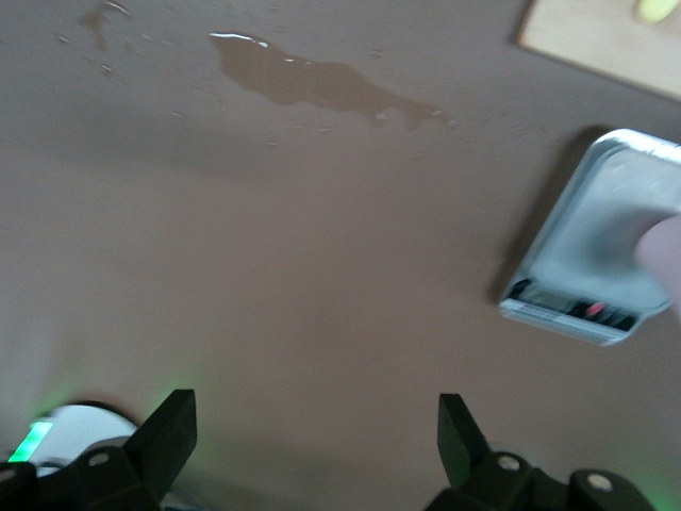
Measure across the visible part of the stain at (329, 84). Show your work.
Actual span ≈ 3.8 cm
Edge pixels: (322, 106), (336, 63)
Apparent span = sqrt((336 - 322)^2 + (106 - 63)^2) = 45 px
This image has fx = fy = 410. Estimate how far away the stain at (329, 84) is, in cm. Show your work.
Depth = focal length * actual span / apparent span = 410 * 3.8 / 45 = 34.6 cm
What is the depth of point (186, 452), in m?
0.14
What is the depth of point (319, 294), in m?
0.48
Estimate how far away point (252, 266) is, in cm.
46.9
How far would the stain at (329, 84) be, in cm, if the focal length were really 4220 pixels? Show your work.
Depth = focal length * actual span / apparent span = 4220 * 3.8 / 45 = 356.4 cm
